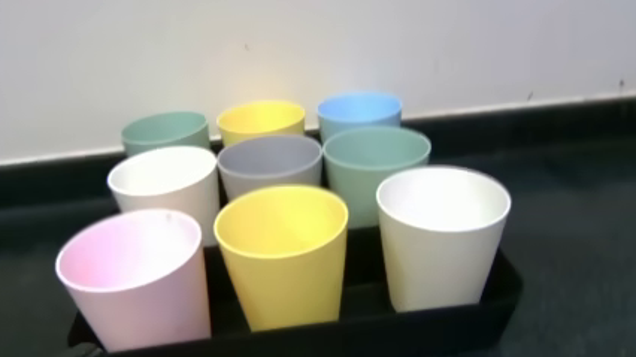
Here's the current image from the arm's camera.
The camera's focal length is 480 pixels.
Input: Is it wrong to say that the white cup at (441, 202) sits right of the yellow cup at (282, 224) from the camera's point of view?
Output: No.
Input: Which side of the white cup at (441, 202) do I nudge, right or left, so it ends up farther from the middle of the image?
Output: Left.
